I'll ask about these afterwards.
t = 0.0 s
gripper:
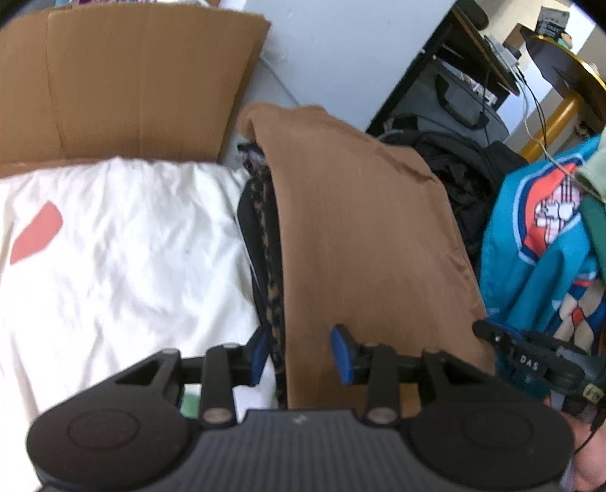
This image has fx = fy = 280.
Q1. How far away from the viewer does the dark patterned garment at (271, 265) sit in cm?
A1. 20.3 cm

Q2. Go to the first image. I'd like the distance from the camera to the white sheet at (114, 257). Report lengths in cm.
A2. 21.0 cm

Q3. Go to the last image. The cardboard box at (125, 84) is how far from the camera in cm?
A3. 19.8 cm

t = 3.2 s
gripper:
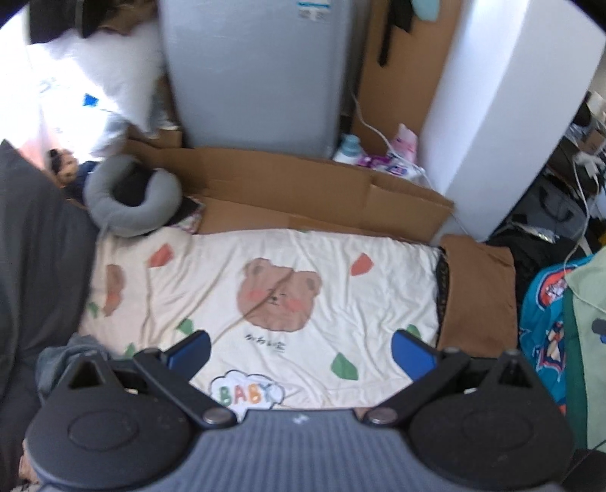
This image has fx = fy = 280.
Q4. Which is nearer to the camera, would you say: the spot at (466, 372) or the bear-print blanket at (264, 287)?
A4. The spot at (466, 372)

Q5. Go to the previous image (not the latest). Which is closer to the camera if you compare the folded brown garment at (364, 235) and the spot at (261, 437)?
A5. The spot at (261, 437)

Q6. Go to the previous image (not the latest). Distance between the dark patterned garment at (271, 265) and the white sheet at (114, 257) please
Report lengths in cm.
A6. 14.6 cm

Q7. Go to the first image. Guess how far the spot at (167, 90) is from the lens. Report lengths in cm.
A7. 22.3 cm

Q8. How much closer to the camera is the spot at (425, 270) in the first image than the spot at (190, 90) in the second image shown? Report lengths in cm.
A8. 35.7 cm

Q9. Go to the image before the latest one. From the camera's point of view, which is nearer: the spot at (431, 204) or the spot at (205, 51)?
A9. The spot at (205, 51)

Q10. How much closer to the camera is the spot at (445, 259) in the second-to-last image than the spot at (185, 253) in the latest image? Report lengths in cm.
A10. 44.8 cm

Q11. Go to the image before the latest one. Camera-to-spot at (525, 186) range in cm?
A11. 25.0 cm

